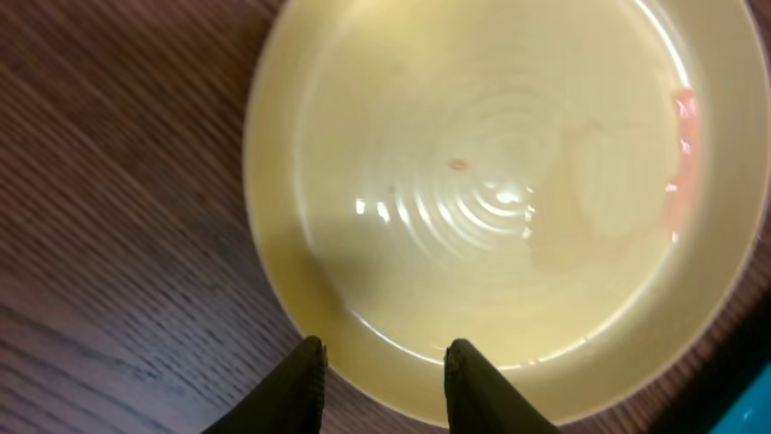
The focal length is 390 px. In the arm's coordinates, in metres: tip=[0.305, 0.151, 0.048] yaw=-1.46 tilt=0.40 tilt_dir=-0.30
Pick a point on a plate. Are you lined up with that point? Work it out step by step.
Plate: pixel (507, 146)
Where the gripper would land: (361, 296)
Gap right in the image ≈ 0.056 m
Gap up in the image ≈ 0.056 m
Image right, in the arm's axes = (cos(yaw), sin(yaw)) = (cos(-1.46), sin(-1.46)) = (0.111, -0.994)
Image up, in the arm's axes = (-sin(yaw), cos(yaw)) = (0.994, 0.111)
Move = gap right × image right + gap up × image up = 0.056 × (0.111, -0.994) + 0.056 × (0.994, 0.111) = (0.062, -0.049) m
New position = tip + move = (0.305, 0.151) + (0.062, -0.049) = (0.367, 0.102) m
Distance to move = √(0.062² + (-0.049)²) = 0.079 m
Lined up (within 0.02 m)? 0.079 ≥ 0.02, so no
